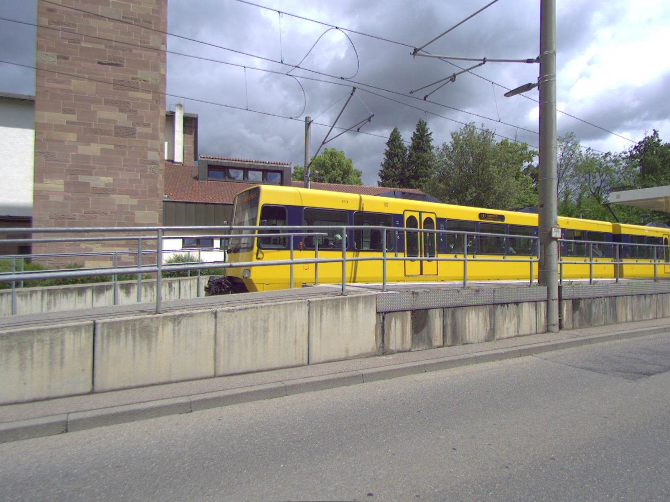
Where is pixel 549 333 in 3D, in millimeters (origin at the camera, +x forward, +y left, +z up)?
(7725, -3982, -1467)

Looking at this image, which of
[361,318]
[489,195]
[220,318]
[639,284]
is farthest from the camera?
[489,195]

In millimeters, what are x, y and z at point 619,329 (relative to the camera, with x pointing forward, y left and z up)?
(8235, -5592, -1481)

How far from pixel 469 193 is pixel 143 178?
20.8m

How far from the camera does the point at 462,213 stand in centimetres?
1485

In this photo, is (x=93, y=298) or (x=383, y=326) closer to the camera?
(x=383, y=326)

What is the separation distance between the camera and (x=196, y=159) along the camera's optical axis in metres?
29.5

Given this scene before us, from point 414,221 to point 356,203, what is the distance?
2335mm

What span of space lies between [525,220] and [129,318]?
16049 mm

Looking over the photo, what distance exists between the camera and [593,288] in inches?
347

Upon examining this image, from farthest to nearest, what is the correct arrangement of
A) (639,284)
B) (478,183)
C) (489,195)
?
(478,183) > (489,195) > (639,284)

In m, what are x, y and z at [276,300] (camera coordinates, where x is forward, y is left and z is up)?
(5.16, 0.74, -0.60)

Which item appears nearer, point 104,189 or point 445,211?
point 445,211

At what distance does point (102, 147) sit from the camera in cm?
1860

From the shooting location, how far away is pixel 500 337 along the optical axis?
7223 mm

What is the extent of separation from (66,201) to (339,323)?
17702 millimetres

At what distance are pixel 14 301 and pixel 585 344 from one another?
13.3 meters

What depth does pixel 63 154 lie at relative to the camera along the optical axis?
59.5 ft

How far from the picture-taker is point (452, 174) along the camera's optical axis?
85.7 ft

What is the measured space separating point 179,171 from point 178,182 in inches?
165

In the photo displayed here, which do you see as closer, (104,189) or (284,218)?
(284,218)

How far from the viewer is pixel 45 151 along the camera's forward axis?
705 inches

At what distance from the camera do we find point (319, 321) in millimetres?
5374
